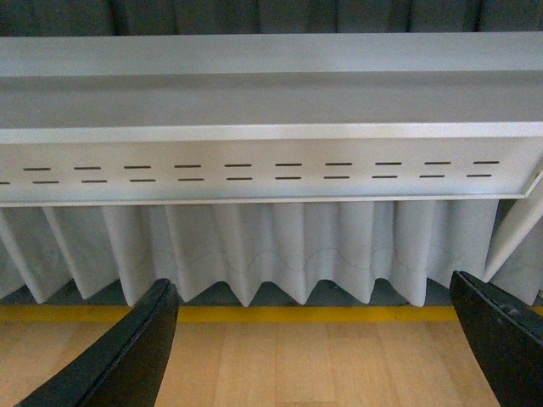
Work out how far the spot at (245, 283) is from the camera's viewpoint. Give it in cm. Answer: 75.7 cm.
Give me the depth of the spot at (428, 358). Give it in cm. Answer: 69.6 cm.
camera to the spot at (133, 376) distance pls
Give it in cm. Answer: 7.3 cm.
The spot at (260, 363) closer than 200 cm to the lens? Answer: Yep.
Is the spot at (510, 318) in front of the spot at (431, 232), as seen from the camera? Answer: Yep.
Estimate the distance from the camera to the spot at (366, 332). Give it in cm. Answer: 74.1 cm.
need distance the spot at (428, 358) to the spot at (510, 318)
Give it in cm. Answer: 73.7 cm.
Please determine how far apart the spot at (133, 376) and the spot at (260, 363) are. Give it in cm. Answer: 69.0 cm.
